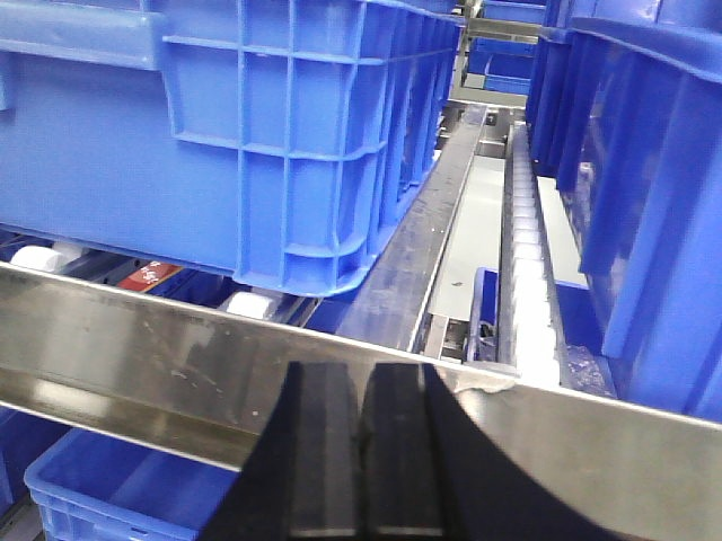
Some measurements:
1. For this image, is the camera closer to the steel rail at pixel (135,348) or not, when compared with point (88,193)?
Yes
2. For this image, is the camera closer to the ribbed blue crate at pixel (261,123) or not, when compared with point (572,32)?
Yes
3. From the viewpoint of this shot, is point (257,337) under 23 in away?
Yes
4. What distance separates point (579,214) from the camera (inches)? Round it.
19 in
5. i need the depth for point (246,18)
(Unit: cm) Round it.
26 cm
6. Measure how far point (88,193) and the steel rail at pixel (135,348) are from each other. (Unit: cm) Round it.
11 cm
